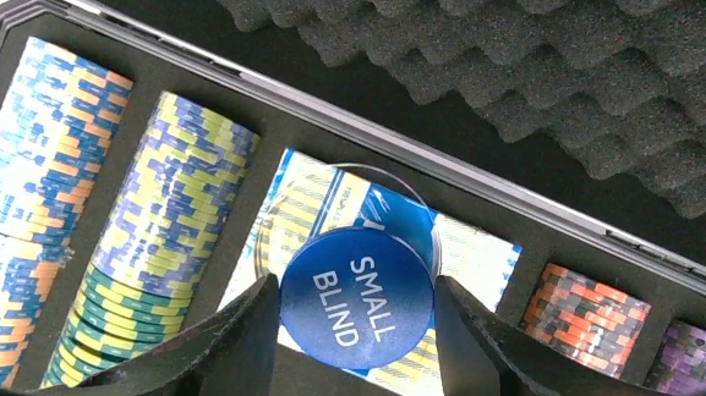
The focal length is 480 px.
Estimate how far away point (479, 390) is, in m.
0.093
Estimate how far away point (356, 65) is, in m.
0.162
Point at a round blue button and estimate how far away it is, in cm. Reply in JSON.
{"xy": [355, 285], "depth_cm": 14.9}
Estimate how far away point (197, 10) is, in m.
0.163
